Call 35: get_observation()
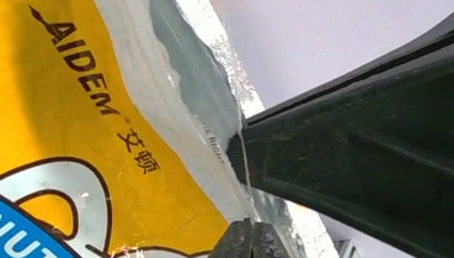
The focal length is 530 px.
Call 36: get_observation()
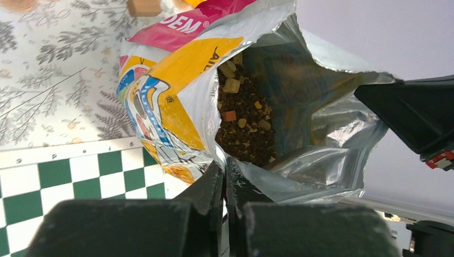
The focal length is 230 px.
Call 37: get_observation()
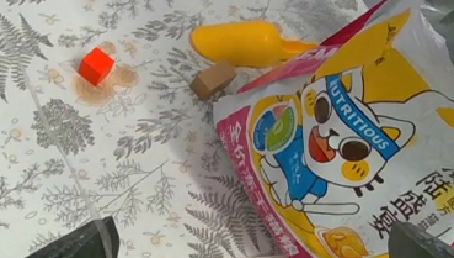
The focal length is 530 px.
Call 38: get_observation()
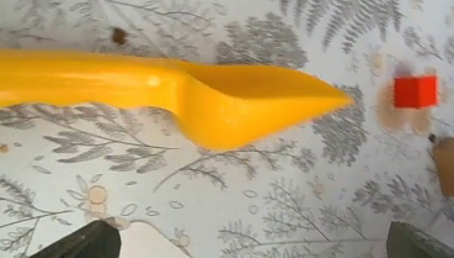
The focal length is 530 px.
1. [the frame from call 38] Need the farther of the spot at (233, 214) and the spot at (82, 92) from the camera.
the spot at (233, 214)
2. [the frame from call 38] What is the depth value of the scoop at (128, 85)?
267 mm
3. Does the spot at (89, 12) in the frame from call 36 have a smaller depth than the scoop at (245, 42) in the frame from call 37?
yes
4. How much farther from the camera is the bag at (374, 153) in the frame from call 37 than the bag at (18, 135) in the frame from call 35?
280 mm
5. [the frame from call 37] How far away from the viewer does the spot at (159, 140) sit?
583 mm
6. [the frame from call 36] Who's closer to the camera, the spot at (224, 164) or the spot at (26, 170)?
the spot at (224, 164)
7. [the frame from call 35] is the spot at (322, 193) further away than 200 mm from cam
no
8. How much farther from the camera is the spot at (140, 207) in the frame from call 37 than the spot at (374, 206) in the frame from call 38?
107 mm
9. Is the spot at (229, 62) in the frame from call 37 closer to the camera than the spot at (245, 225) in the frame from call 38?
no
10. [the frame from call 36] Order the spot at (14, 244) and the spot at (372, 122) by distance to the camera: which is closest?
the spot at (372, 122)
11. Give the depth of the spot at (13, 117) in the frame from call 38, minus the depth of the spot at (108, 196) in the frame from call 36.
-105 mm
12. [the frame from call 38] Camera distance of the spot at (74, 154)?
289 mm
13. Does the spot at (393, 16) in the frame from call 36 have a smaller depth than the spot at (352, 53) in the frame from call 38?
no
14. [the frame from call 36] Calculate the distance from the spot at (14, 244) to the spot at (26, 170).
95 mm
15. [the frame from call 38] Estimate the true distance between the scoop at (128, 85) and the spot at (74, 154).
53 mm
